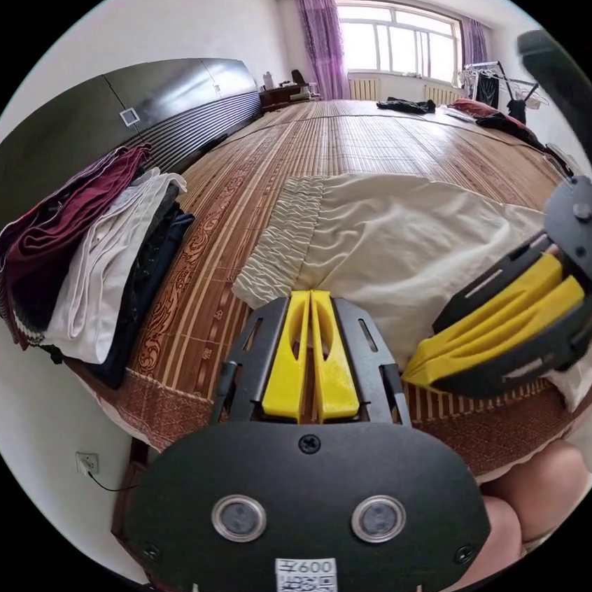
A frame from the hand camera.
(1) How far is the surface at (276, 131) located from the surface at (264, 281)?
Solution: About 35.6 inches, straight-line.
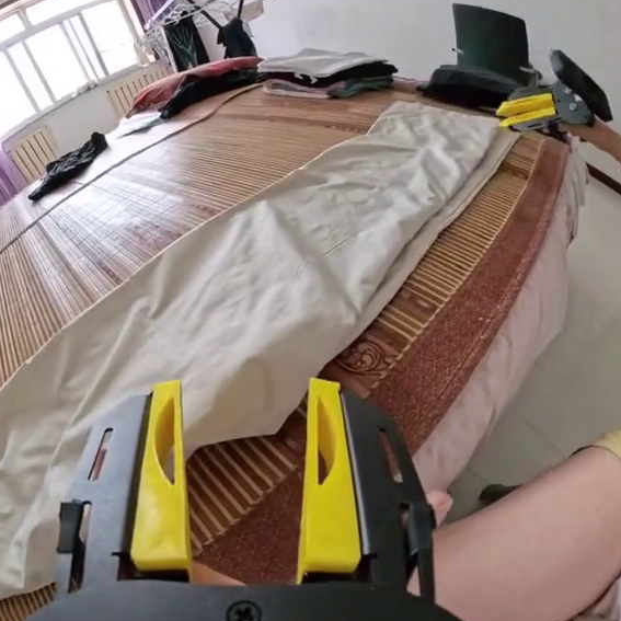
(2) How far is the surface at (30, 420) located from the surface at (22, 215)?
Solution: About 48.0 inches, straight-line.
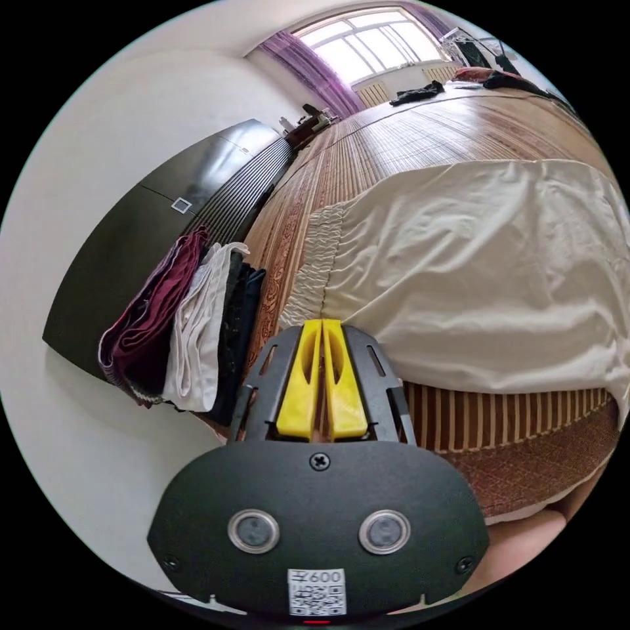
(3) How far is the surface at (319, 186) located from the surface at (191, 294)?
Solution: About 20.2 inches, straight-line.
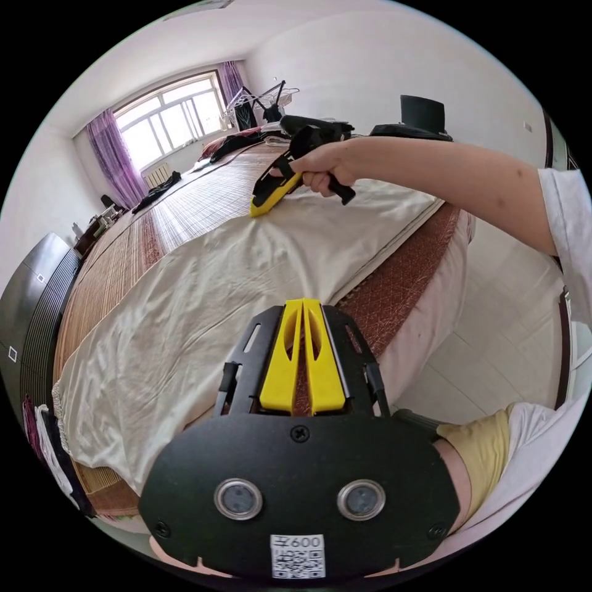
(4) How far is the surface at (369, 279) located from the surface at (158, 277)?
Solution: About 16.0 inches, straight-line.
